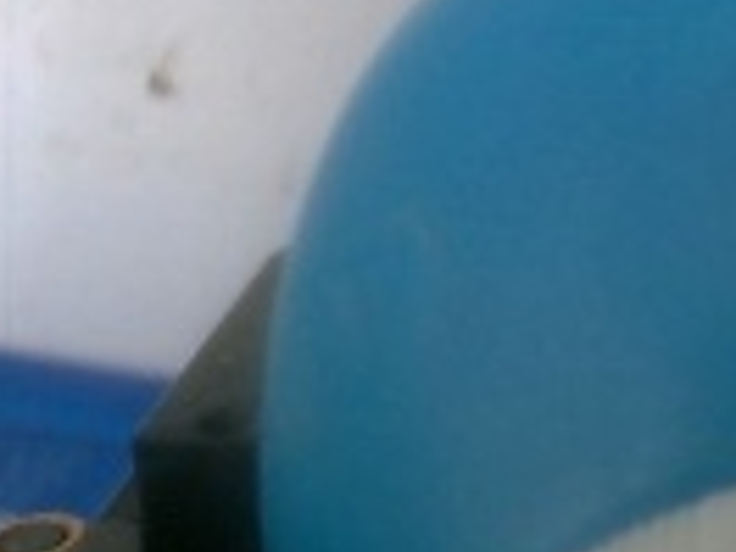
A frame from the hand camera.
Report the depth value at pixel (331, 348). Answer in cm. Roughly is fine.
9 centimeters
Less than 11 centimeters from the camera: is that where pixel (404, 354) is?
yes
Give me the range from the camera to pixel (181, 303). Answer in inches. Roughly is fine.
14 inches
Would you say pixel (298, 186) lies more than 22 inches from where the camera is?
no
